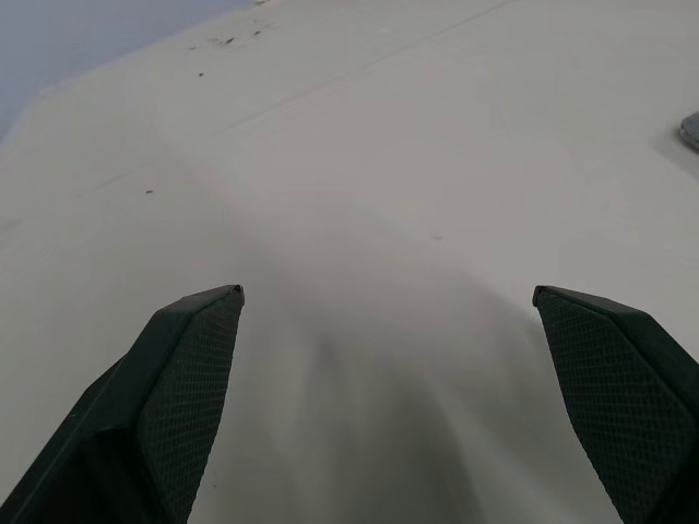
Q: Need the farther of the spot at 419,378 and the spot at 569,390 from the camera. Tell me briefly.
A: The spot at 419,378 is the farther one.
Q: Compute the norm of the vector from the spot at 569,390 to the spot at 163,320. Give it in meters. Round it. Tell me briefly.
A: I get 0.08 m.
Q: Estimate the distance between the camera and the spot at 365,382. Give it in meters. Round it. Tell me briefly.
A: Looks like 0.12 m.
